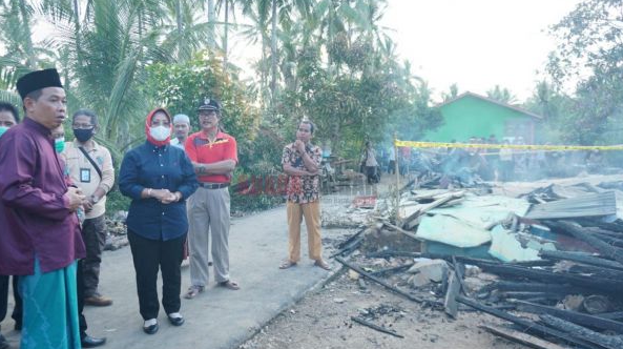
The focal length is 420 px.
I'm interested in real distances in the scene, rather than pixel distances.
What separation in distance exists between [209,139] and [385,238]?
136 inches

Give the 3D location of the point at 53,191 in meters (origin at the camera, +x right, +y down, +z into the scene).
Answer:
(-1.50, 0.10, 2.42)

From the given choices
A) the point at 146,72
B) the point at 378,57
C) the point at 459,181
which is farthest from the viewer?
the point at 378,57

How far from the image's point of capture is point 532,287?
4.65 m

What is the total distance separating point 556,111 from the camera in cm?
3428

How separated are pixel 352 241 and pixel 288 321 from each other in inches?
120

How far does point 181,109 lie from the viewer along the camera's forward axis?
27.8 ft

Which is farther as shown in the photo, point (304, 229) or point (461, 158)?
point (461, 158)

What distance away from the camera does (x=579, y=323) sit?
3879 millimetres

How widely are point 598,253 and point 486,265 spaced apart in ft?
5.33

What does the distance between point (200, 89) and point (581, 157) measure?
1832cm

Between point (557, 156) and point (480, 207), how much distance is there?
14.3 metres

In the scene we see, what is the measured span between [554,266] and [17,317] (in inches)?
228

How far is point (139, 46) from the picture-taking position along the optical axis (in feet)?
27.7

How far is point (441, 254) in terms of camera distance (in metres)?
5.95

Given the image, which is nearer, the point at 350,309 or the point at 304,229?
the point at 350,309

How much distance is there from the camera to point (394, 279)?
5.46 m

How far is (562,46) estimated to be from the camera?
56.4ft

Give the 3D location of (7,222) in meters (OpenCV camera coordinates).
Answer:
(-1.66, 0.26, 2.27)

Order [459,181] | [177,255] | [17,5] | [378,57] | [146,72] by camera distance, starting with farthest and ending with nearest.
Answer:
[378,57] → [459,181] → [17,5] → [146,72] → [177,255]

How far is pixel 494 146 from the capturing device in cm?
1092

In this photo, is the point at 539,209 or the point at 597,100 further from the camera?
the point at 597,100

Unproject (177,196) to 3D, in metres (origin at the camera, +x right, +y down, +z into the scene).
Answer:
(-1.13, 0.18, 3.50)
